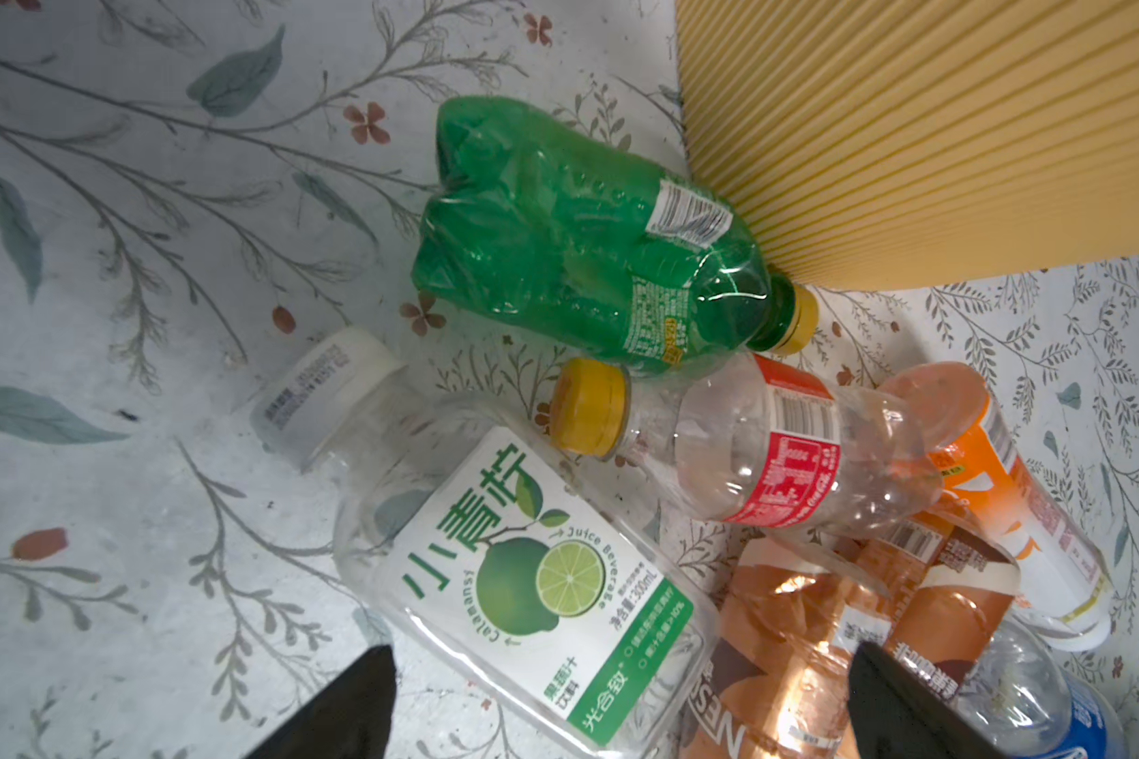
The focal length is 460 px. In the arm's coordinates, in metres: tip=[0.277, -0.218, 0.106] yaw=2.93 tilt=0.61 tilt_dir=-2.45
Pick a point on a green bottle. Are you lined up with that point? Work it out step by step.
Green bottle: at (580, 245)
Going straight down, the gripper lands at: (545, 583)
Error right in the picture ≈ 0.011 m
Error up in the picture ≈ 0.100 m
Picture right, in the arm's axes = (cos(yaw), sin(yaw)) = (cos(2.93), sin(2.93)) = (-0.978, 0.210)
Picture up, in the arm's axes = (-sin(yaw), cos(yaw)) = (-0.210, -0.978)
Move = error right * picture right + error up * picture up = 0.011 * (-0.978, 0.210) + 0.100 * (-0.210, -0.978) = (-0.032, -0.095) m
Goal = tip + move = (0.277, -0.218) + (-0.032, -0.095) = (0.245, -0.313) m
Distance to move = sqrt((-0.032)^2 + (-0.095)^2) = 0.100 m
Lined up (within 0.02 m)? 0.100 >= 0.02, so no
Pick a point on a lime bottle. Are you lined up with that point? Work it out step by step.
Lime bottle: at (476, 547)
Going straight down, the gripper lands at: (545, 583)
Error right in the picture ≈ -0.020 m
Error up in the picture ≈ 0.013 m
Picture right, in the arm's axes = (cos(yaw), sin(yaw)) = (cos(2.93), sin(2.93)) = (-0.978, 0.210)
Picture up, in the arm's axes = (-sin(yaw), cos(yaw)) = (-0.210, -0.978)
Move = error right * picture right + error up * picture up = -0.020 * (-0.978, 0.210) + 0.013 * (-0.210, -0.978) = (0.017, -0.017) m
Goal = tip + move = (0.277, -0.218) + (0.017, -0.017) = (0.294, -0.235) m
Distance to move = sqrt(0.017^2 + (-0.017)^2) = 0.024 m
Lined up (within 0.02 m)? 0.024 >= 0.02, so no
